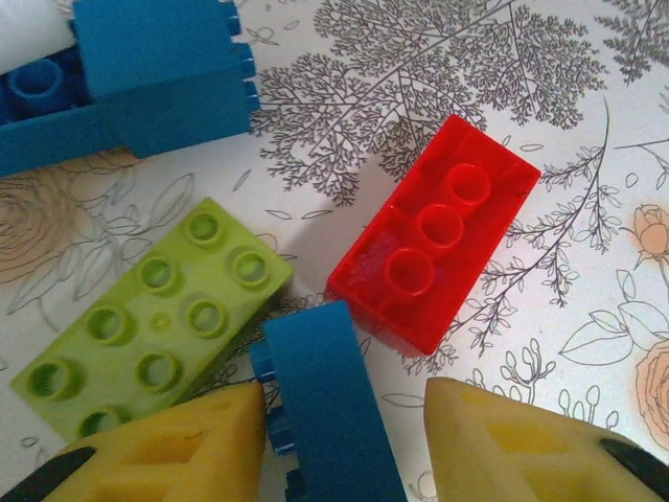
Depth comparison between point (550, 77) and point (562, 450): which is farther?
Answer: Point (550, 77)
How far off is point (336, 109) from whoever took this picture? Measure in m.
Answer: 0.144 metres
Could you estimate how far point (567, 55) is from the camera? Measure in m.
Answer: 0.163 metres
